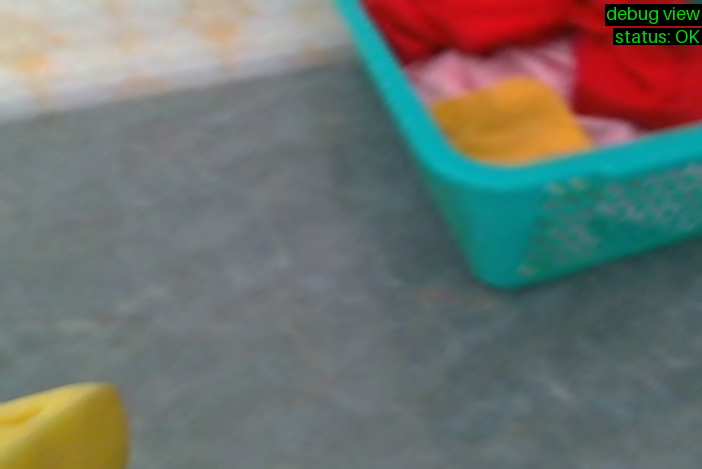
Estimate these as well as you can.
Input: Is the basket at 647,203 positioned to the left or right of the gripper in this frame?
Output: Right
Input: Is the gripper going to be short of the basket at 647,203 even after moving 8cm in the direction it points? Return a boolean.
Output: True
